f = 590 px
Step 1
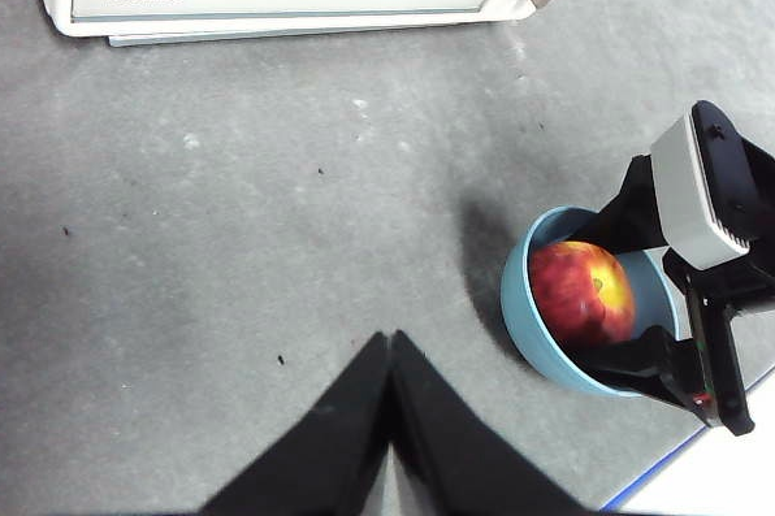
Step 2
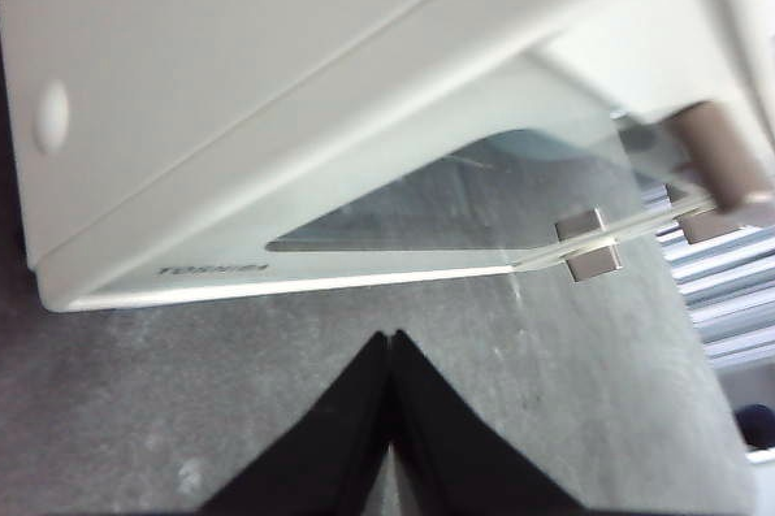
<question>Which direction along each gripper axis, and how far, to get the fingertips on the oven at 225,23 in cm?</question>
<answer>3.4 centimeters to the left, 6.3 centimeters up, 1.9 centimeters forward</answer>
